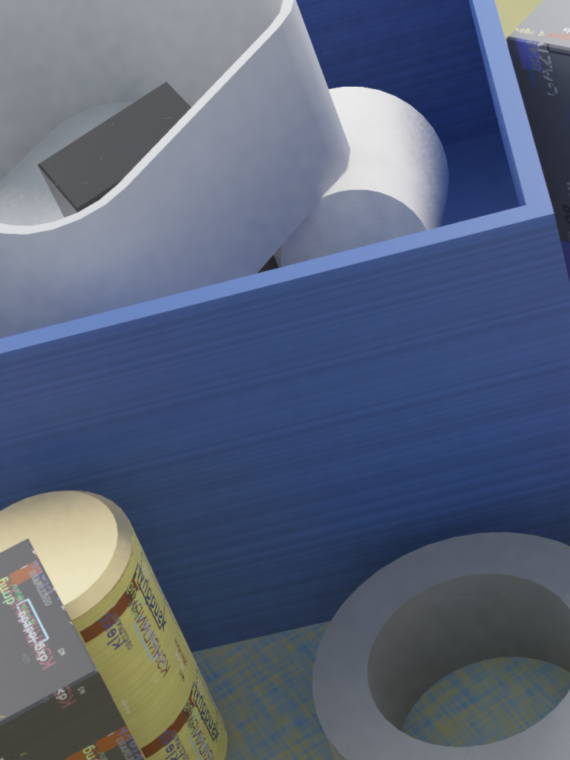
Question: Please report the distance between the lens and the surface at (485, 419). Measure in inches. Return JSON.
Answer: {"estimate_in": 27.6}

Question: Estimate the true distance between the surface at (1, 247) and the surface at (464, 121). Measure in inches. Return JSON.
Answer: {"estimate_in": 13.3}

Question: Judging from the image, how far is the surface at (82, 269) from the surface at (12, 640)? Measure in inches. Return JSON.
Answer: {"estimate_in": 6.8}

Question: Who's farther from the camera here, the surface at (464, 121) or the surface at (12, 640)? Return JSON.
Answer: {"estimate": "surface at (464, 121)"}

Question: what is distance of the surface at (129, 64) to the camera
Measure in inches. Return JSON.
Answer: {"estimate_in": 33.8}

